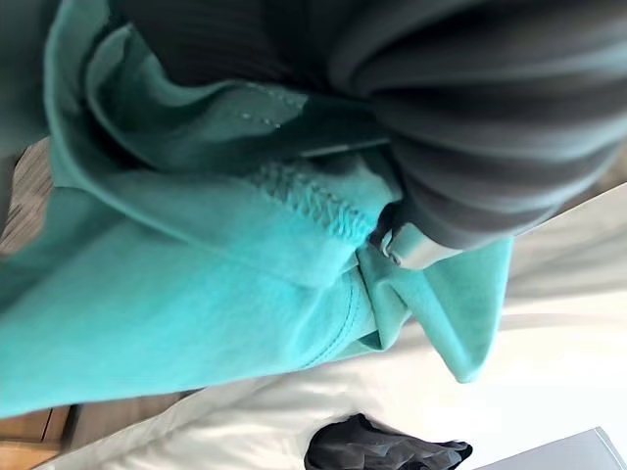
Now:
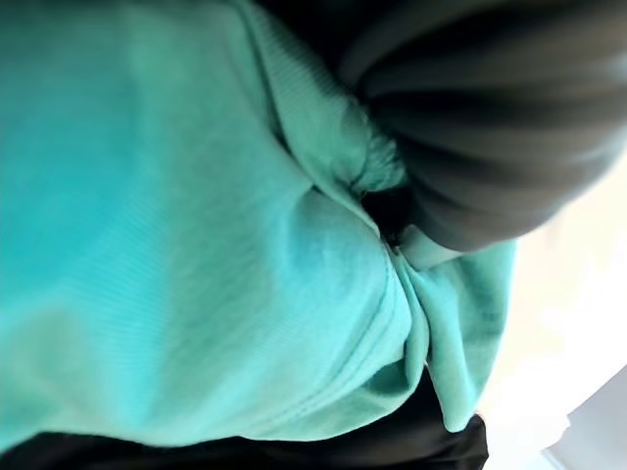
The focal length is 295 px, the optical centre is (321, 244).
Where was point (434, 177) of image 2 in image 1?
on the gripper
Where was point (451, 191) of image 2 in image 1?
on the gripper
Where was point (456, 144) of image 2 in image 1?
on the gripper
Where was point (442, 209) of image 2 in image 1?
on the gripper
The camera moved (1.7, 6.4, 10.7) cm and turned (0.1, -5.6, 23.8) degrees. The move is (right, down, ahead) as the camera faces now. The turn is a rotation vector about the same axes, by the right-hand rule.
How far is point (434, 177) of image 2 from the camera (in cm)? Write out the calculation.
In image 1: it moves with the camera, so can't triangulate
Estimated depth ~ 7.2 cm
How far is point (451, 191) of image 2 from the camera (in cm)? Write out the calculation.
In image 1: it moves with the camera, so can't triangulate
Estimated depth ~ 7.3 cm
